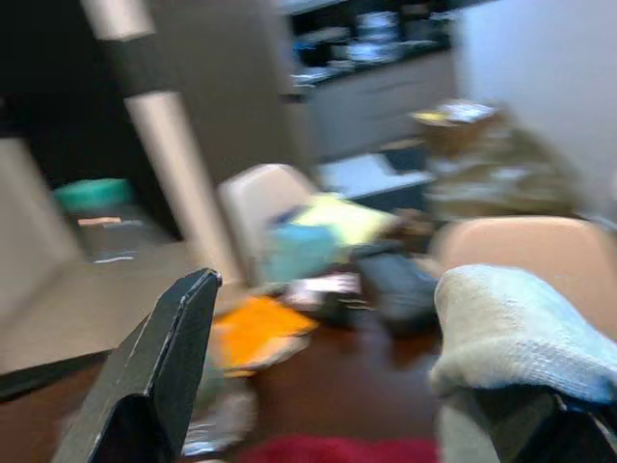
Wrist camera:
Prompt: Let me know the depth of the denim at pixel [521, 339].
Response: 7.4 cm

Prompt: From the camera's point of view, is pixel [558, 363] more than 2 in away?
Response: yes

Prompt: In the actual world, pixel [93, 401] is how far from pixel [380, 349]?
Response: 42.5 cm

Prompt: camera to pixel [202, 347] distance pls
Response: 9.2 cm

